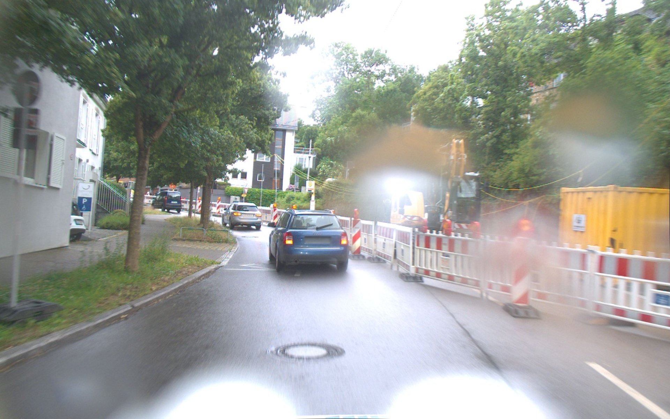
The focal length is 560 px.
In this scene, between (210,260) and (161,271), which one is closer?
(161,271)

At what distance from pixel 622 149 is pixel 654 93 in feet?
7.63

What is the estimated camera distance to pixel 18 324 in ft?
21.0

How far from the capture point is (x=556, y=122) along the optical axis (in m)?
21.0

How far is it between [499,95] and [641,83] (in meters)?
11.9

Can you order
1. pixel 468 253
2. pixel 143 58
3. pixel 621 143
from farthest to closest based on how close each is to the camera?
pixel 621 143
pixel 468 253
pixel 143 58

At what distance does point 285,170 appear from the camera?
241 feet

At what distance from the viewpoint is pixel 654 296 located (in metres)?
12.0

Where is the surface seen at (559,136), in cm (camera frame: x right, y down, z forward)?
(773, -235, 1992)

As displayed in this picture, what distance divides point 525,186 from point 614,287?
38.0 feet

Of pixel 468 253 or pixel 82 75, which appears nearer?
pixel 82 75

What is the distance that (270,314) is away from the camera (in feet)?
26.7

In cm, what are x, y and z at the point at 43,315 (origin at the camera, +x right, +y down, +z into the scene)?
(-358, 126, 679)

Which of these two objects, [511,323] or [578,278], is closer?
[511,323]

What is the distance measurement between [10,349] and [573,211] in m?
13.4

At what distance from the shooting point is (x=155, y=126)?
36.7 ft

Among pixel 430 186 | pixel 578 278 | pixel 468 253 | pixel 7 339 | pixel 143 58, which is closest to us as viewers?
pixel 7 339

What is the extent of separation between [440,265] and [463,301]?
0.90 m

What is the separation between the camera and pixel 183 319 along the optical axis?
7686 mm

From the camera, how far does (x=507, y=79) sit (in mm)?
27165

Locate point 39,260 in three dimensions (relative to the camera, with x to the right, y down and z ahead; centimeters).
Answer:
(-657, 114, 1232)

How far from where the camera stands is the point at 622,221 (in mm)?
13138

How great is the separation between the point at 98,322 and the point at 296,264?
5866 millimetres
